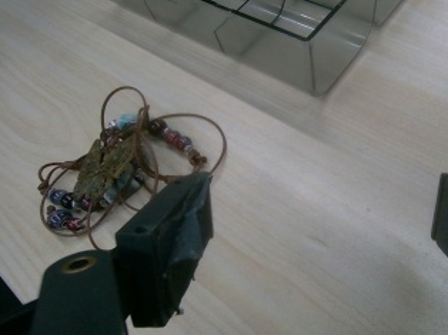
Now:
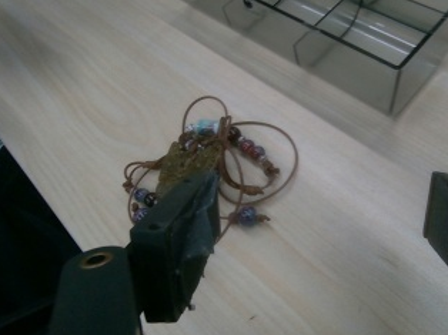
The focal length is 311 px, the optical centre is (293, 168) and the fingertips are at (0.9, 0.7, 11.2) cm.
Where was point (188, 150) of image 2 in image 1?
[107, 146]
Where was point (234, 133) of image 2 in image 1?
[159, 125]
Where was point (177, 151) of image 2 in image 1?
[97, 148]
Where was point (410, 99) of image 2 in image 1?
[336, 78]
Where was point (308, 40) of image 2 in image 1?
[230, 26]
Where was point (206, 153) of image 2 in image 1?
[123, 145]
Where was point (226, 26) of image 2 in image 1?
[154, 22]
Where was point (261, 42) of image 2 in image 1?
[190, 35]
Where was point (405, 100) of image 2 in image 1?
[332, 80]
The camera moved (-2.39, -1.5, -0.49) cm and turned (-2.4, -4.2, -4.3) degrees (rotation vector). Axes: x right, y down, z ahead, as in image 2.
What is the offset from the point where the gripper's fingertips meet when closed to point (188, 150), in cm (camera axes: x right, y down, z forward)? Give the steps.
Match in image 1: (107, 146)
Lens distortion: small
Corrected for the turn = (107, 146) rotated by (2.4, 4.2, 4.3) degrees = (138, 121)
Parallax in x = 138 − 188 = -50 px
Pixels from centre = 138 − 293 = -155 px
Depth = (focal length × move right − pixels from centre × move ahead) ÷ parallax = (311 × (-2.39) − (-155) × (-0.49)) ÷ (-50) = (-743.29 − 75.95) ÷ (-50) = -819.24 ÷ (-50) = 16.4 cm
Right of the camera = (x − centre x) × depth ÷ focal length = (188 − 293) × 16.4 ÷ 311 = -5.5 cm
Down from the camera = (y − centre y) × depth ÷ focal length = (150 − 168) × 16.4 ÷ 311 = -0.9 cm
Offset = (right, down, depth) − fingertips = (-5.5, -0.9, 16.4) − (0.9, 0.7, 11.2) = (-6.4, -1.6, 5.2) cm
If I closed now, would that point be between the fingertips? no
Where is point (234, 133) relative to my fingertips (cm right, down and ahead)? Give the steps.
Match in image 1: (159, 125)
Lens distortion: small
Corrected for the turn = (159, 125) rotated by (2.4, 4.2, 4.3) degrees = (188, 104)
Parallax in x = 188 − 234 = -46 px
Pixels from centre = 188 − 293 = -105 px
Depth = (focal length × move right − pixels from centre × move ahead) ÷ parallax = (311 × (-2.39) − (-105) × (-0.49)) ÷ (-46) = (-743.29 − 51.45) ÷ (-46) = -794.74 ÷ (-46) = 17.3 cm
Right of the camera = (x − centre x) × depth ÷ focal length = (234 − 293) × 17.3 ÷ 311 = -3.3 cm
Down from the camera = (y − centre y) × depth ÷ focal length = (133 − 168) × 17.3 ÷ 311 = -1.9 cm
Offset = (right, down, depth) − fingertips = (-3.3, -1.9, 17.3) − (0.9, 0.7, 11.2) = (-4.2, -2.6, 6.1) cm
If I closed now, would that point be between the fingertips? no
